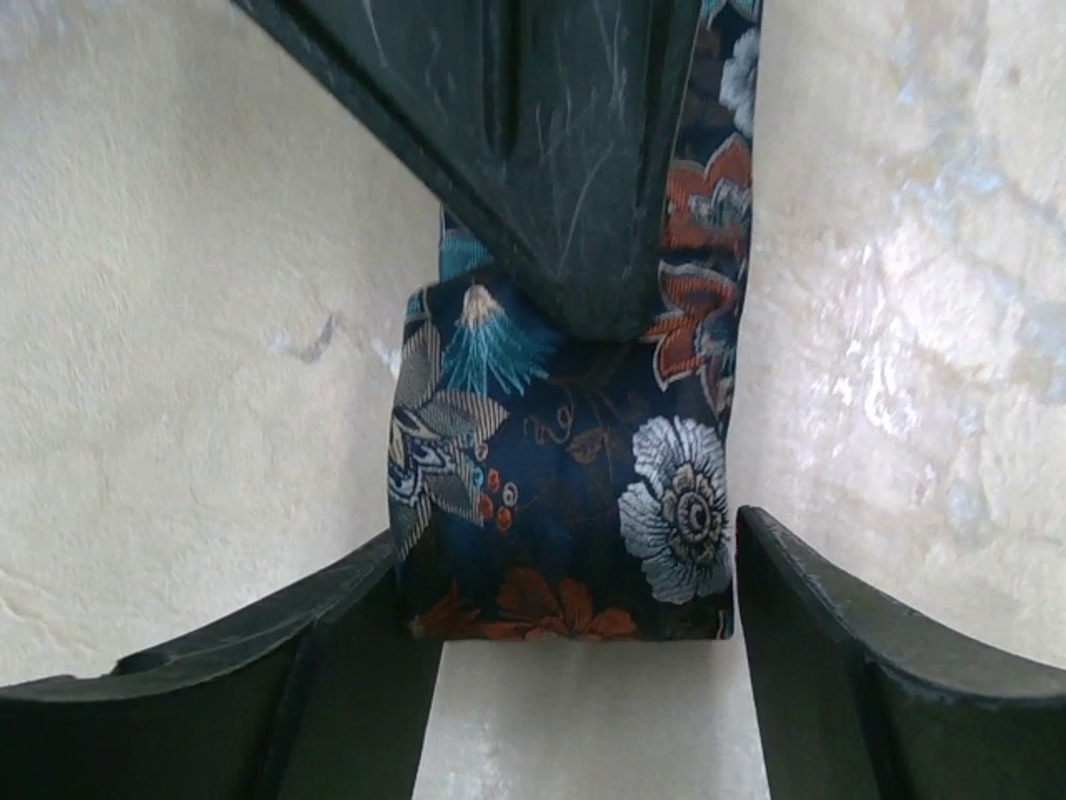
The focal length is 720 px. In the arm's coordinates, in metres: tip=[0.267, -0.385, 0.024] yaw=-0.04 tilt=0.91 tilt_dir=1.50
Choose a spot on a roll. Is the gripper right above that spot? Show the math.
Roll: at (565, 484)
Where the gripper would land: (595, 521)
Error right in the picture ≈ -0.004 m
Error up in the picture ≈ 0.009 m
Picture right, in the arm's axes = (cos(yaw), sin(yaw)) = (cos(-0.04), sin(-0.04)) = (0.999, -0.040)
Picture up, in the arm's axes = (-sin(yaw), cos(yaw)) = (0.040, 0.999)
Move = error right × picture right + error up × picture up = -0.004 × (0.999, -0.040) + 0.009 × (0.040, 0.999) = (-0.004, 0.009) m
Target = tip + move = (0.267, -0.385) + (-0.004, 0.009) = (0.263, -0.376) m
Distance to move = √((-0.004)² + 0.009²) = 0.010 m
Lined up (within 0.02 m)? 0.010 < 0.02, so yes
